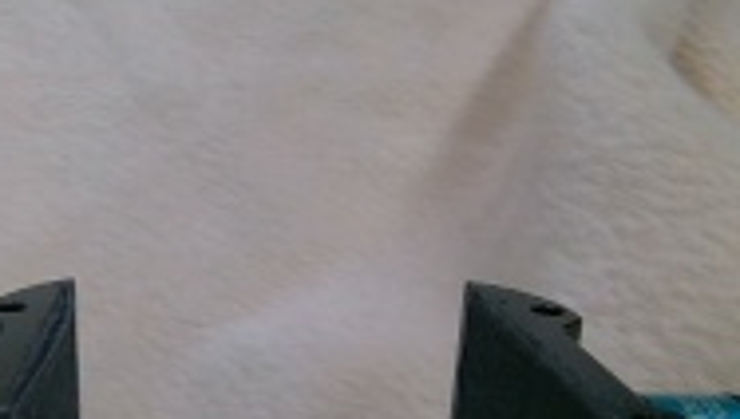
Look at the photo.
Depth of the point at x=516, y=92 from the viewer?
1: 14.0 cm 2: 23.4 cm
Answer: 2: 23.4 cm
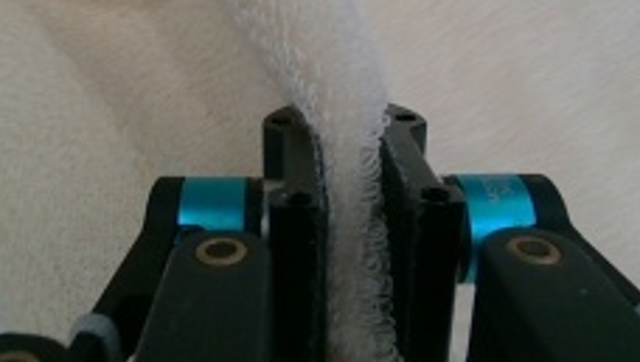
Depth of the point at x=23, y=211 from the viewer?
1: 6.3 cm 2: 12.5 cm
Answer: 2: 12.5 cm
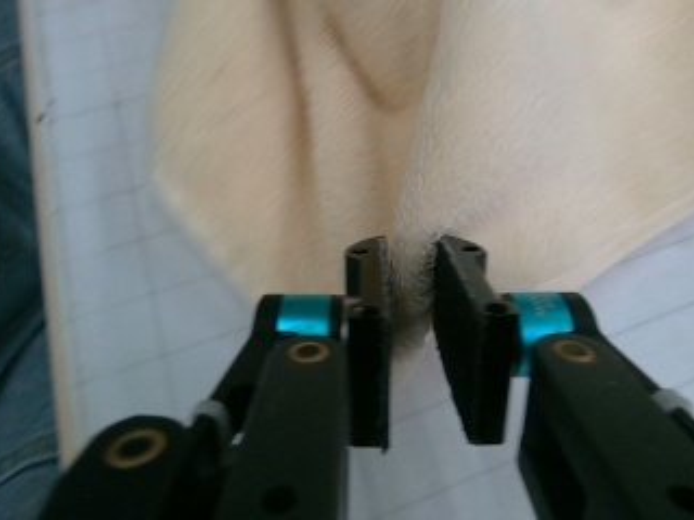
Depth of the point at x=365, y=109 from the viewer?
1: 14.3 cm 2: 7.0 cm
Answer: 1: 14.3 cm
